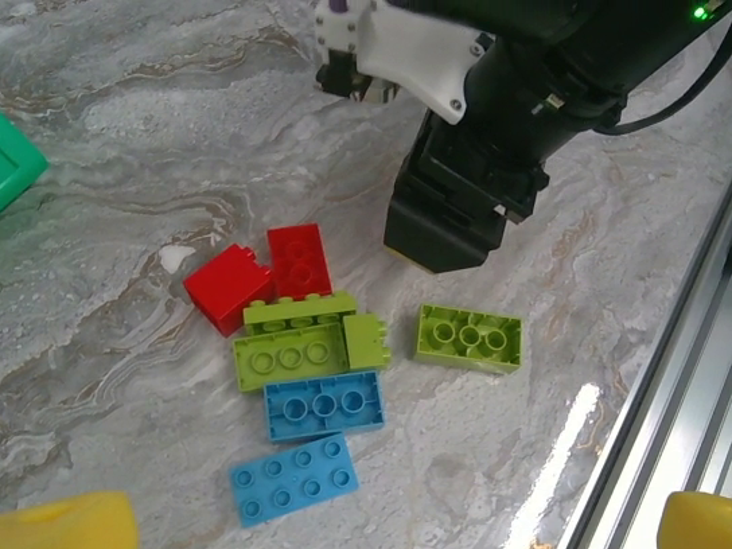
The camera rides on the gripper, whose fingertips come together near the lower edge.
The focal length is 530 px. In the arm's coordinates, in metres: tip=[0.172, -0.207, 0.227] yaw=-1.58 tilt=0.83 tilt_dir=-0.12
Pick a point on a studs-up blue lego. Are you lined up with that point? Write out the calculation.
Studs-up blue lego: at (291, 481)
Where the gripper would land if it went straight down: (351, 531)
Offset right in the picture ≈ -0.033 m
Offset up in the picture ≈ 0.026 m
Picture right, in the arm's axes = (cos(yaw), sin(yaw)) = (cos(-1.58), sin(-1.58)) = (-0.009, -1.000)
Picture up, in the arm's axes = (-sin(yaw), cos(yaw)) = (1.000, -0.009)
Move = offset right * picture right + offset up * picture up = -0.033 * (-0.009, -1.000) + 0.026 * (1.000, -0.009) = (0.026, 0.033) m
Goal = tip + move = (0.172, -0.207) + (0.026, 0.033) = (0.198, -0.174) m
Distance to move = sqrt(0.026^2 + 0.033^2) = 0.042 m
Lined up (within 0.02 m)? 0.042 >= 0.02, so no
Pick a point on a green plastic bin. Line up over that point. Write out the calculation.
Green plastic bin: at (0, 164)
Where the gripper would land if it went straight down: (351, 531)
Offset right in the picture ≈ -0.206 m
Offset up in the picture ≈ 0.193 m
Picture right, in the arm's axes = (cos(yaw), sin(yaw)) = (cos(-1.58), sin(-1.58)) = (-0.009, -1.000)
Picture up, in the arm's axes = (-sin(yaw), cos(yaw)) = (1.000, -0.009)
Move = offset right * picture right + offset up * picture up = -0.206 * (-0.009, -1.000) + 0.193 * (1.000, -0.009) = (0.195, 0.204) m
Goal = tip + move = (0.172, -0.207) + (0.195, 0.204) = (0.367, -0.003) m
Distance to move = sqrt(0.195^2 + 0.204^2) = 0.282 m
Lined up already (within 0.02 m)? 0.282 >= 0.02, so no
